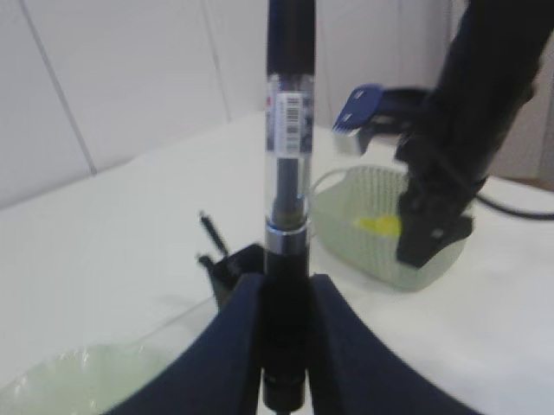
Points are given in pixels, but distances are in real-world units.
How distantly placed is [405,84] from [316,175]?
1.027 metres

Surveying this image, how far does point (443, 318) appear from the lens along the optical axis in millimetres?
515

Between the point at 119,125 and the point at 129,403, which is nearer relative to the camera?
the point at 129,403

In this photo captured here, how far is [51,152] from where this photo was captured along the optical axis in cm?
98.0

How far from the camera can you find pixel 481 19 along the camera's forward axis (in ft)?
0.864

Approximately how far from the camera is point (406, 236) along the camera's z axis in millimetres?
350

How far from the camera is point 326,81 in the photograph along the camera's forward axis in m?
1.437

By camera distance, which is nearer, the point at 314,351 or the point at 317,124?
the point at 314,351

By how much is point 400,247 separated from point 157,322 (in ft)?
1.196

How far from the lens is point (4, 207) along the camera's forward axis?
95.9 centimetres

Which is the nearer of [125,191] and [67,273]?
[67,273]

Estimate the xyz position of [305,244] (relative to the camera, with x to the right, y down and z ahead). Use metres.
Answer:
(0.007, 0.012, 0.104)

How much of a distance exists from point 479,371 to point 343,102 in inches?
46.95

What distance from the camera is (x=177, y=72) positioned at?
1.090 metres

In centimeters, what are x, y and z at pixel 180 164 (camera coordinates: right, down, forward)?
(-23.4, -6.9, 102.7)

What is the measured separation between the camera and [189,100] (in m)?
1.141

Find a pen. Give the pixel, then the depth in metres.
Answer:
[287,173], 0.098 metres

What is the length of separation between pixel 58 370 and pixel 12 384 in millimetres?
43
